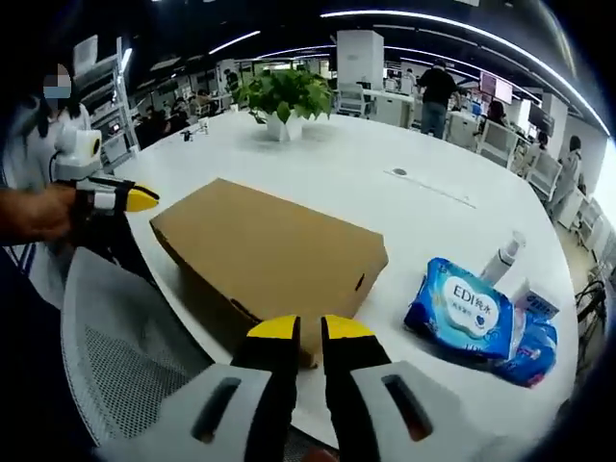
Give me the depth of the point at <238, 100>.
Options: 337 mm | 190 mm | 597 mm | 1059 mm
-> 597 mm
distance camera the point at <243, 222>
Options: 818 mm | 133 mm | 446 mm | 243 mm
-> 243 mm
The point at <407, 128> or the point at <366, 254>, farther from camera?
Options: the point at <407, 128> | the point at <366, 254>
-> the point at <407, 128>
